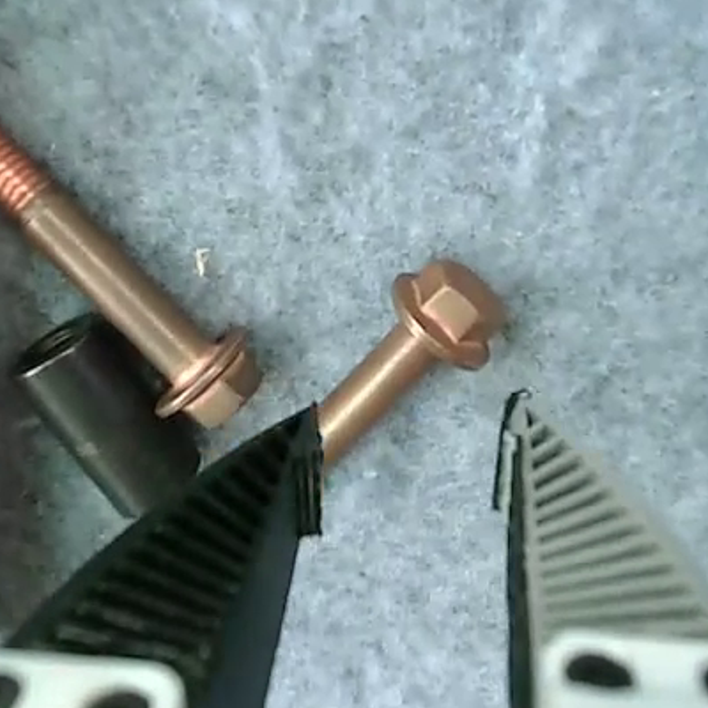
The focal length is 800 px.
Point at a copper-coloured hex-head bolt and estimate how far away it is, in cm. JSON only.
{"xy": [450, 312], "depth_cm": 13.1}
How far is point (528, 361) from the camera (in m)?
0.15
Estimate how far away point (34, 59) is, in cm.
12.6
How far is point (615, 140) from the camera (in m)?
0.13
